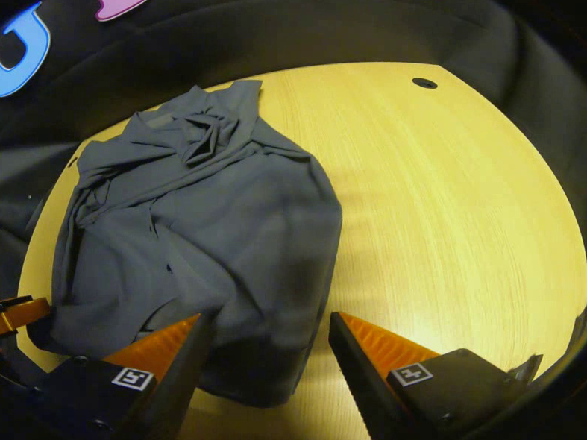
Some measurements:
How far back from the lens is the shirt at pixel [198, 219] in inches? Tell me briefly.
Answer: It's 11 in away.
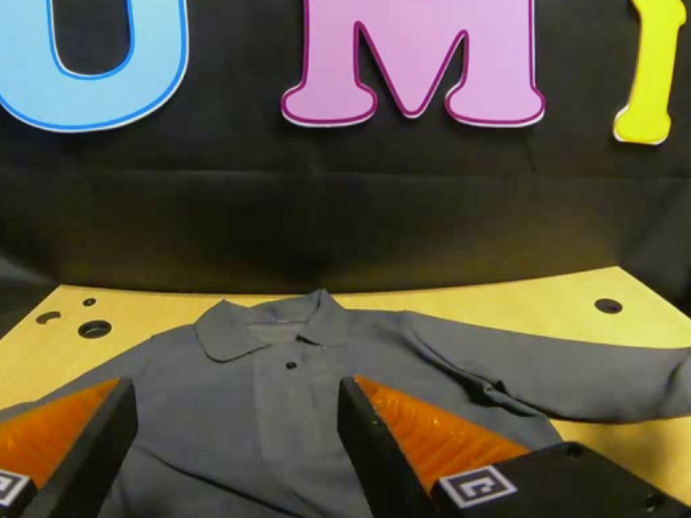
How far back from the lens is the wooden table at pixel [587, 298] in inches? Tell me briefly.
Answer: It's 26 in away.
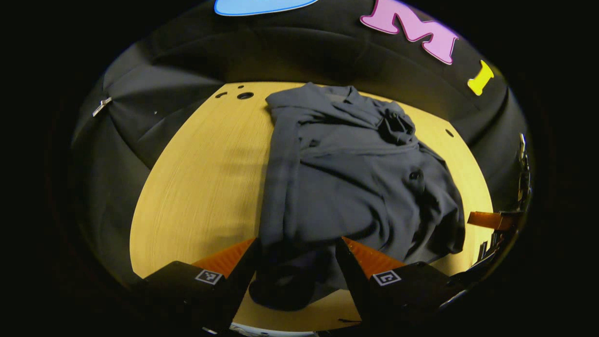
How far back from the lens is the light wooden table at pixel [203, 179] in inches? Tell me briefly.
Answer: It's 9 in away.
